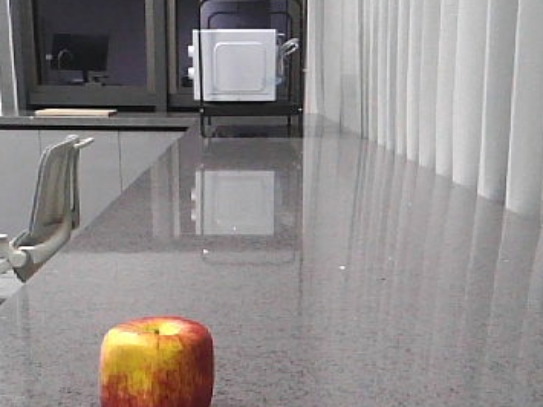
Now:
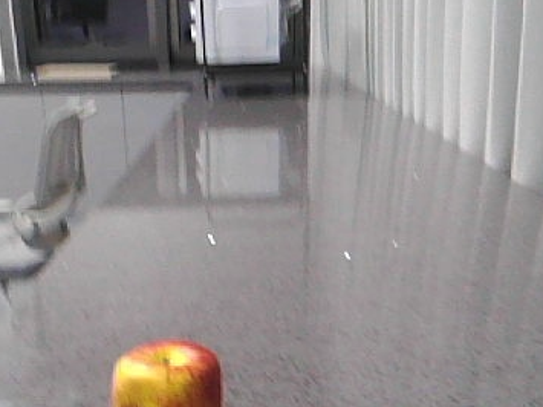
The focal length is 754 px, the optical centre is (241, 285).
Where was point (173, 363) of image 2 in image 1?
[164, 333]
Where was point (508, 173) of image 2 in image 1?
[502, 203]
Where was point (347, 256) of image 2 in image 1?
[343, 268]
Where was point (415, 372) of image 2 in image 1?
[413, 366]
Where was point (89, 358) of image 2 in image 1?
[77, 349]
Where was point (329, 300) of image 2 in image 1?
[325, 304]
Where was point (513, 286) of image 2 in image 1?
[511, 295]
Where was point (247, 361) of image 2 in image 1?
[240, 354]
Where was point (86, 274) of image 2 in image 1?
[77, 279]
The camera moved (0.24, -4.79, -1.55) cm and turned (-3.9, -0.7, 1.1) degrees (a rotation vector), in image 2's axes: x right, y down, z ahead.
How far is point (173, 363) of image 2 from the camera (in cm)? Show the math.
Same point in image 1: (164, 333)
Lens distortion: small
Corrected for the turn = (164, 333) rotated by (3.9, 0.7, -1.1) degrees = (174, 283)
Parallax in y = 283 - 363 = -80 px
Pixels from centre = 283 - 285 = -2 px
Depth = (focal length * move down - pixels from centre * move ahead) / parallax = (754 * (-4.79) - (-2) * (-1.55)) / (-80) = (-3611.66 - 3.1) / (-80) = -3614.76 / (-80) = 45.2 cm
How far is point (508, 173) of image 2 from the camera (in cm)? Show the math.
Same point in image 1: (502, 203)
Lens distortion: small
Corrected for the turn = (502, 203) rotated by (3.9, 0.7, -1.1) degrees = (513, 145)
Parallax in y = 145 - 173 = -28 px
Pixels from centre = 145 - 285 = -140 px
Depth = (focal length * move down - pixels from centre * move ahead) / parallax = (754 * (-4.79) - (-140) * (-1.55)) / (-28) = (-3611.66 - 217) / (-28) = -3828.66 / (-28) = 136.7 cm
